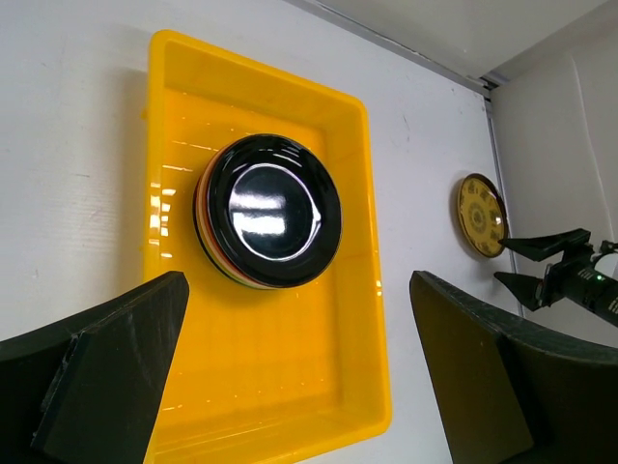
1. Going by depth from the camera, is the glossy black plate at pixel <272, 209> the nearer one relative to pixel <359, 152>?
Yes.
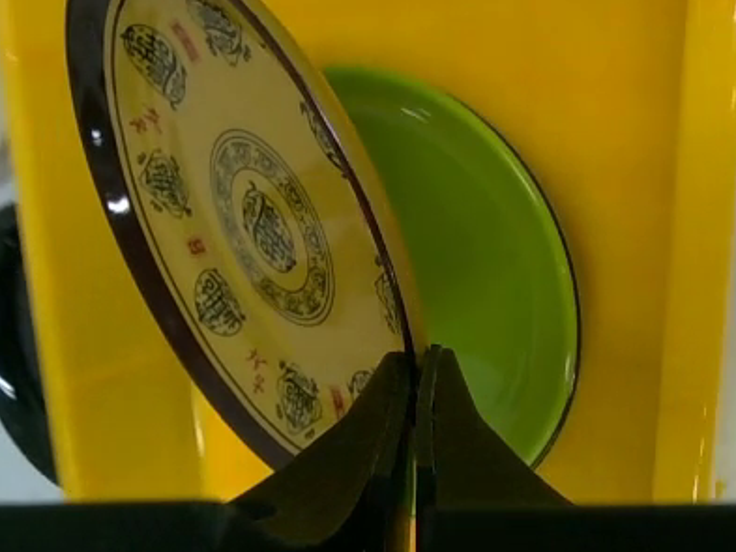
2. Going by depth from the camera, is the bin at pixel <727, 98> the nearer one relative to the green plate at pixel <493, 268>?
Yes.
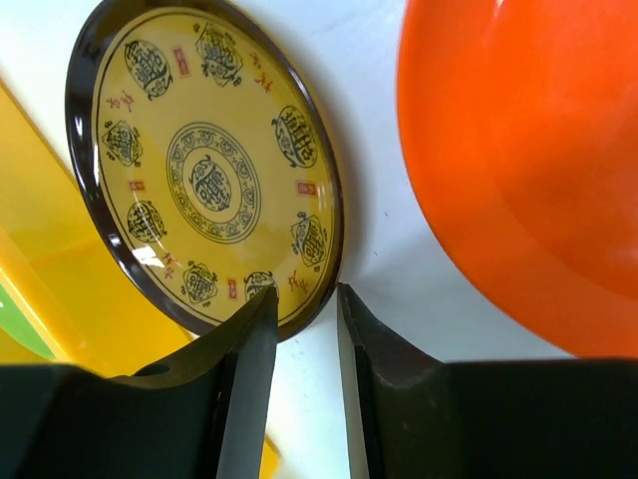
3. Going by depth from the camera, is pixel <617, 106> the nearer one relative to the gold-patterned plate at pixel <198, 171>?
Yes.
